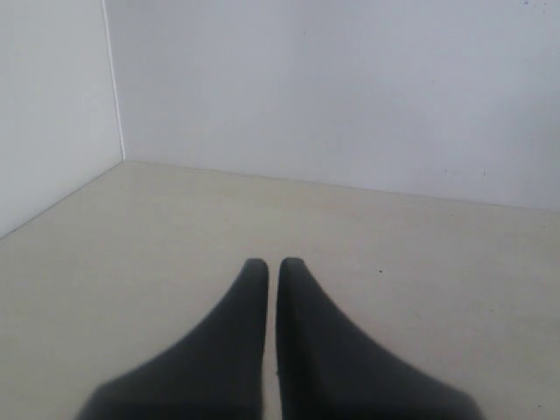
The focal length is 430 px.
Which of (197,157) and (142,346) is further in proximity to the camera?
(197,157)

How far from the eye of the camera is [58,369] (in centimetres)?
36.6

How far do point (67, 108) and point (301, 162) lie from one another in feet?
1.180

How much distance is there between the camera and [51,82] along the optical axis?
583 mm

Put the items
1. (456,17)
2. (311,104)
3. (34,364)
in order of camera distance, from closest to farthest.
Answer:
(34,364) < (456,17) < (311,104)

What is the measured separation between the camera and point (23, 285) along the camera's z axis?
473 millimetres

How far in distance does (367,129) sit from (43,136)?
0.460 meters

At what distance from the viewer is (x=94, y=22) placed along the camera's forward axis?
2.141ft

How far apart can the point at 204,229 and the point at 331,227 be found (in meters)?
0.173

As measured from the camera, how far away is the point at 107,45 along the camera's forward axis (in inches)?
27.24

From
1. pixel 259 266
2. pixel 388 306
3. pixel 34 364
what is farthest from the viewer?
pixel 388 306

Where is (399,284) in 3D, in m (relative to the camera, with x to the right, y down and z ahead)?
(0.132, 0.103, 0.472)

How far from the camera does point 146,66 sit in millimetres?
701

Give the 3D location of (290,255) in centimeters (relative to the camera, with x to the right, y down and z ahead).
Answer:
(1.4, 7.9, 52.5)

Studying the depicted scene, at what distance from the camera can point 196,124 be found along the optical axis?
72.9 centimetres

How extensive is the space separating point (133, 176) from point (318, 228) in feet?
1.182

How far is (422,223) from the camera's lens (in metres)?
0.597

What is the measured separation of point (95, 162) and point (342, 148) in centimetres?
40.1

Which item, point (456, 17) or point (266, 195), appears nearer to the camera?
point (456, 17)

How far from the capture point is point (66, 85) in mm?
615

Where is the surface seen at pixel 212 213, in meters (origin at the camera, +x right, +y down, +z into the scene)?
(-0.097, 0.033, 0.629)

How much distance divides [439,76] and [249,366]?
0.619 meters

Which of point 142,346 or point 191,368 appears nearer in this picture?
point 191,368
